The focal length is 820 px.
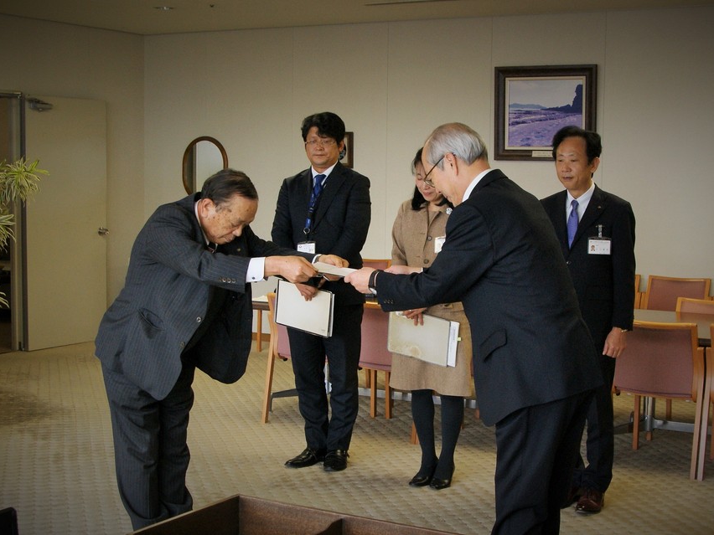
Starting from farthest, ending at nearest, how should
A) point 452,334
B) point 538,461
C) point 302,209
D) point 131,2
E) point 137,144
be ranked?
point 137,144 → point 131,2 → point 302,209 → point 452,334 → point 538,461

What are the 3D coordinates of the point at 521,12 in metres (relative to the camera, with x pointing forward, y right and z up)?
(8.00, 1.60, 2.49)

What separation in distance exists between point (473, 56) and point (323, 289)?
468 centimetres

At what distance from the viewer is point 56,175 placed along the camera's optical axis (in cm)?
889

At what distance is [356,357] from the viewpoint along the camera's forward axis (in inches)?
190

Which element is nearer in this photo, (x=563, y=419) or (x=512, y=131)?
(x=563, y=419)

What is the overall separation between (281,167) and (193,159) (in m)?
1.17

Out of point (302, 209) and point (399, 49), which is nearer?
point (302, 209)

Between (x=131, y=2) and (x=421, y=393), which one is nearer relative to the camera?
(x=421, y=393)

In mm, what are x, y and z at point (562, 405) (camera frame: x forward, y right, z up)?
(2619, 656, -441)

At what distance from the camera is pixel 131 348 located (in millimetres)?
2974

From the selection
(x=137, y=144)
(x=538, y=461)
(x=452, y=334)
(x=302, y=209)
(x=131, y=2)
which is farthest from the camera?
(x=137, y=144)

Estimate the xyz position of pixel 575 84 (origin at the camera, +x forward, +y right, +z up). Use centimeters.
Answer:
(798, 212, 178)

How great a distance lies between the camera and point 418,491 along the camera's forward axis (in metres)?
4.48

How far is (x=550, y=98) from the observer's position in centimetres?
806

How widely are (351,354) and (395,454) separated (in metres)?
0.84

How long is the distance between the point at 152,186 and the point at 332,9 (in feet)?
10.7

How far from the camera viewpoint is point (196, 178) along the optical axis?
32.1 ft

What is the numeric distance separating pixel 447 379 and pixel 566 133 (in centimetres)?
139

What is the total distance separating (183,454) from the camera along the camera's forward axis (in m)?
3.27

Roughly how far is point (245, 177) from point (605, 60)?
5.84 m

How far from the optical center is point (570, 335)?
261 cm

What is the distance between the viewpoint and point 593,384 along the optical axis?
2.66m
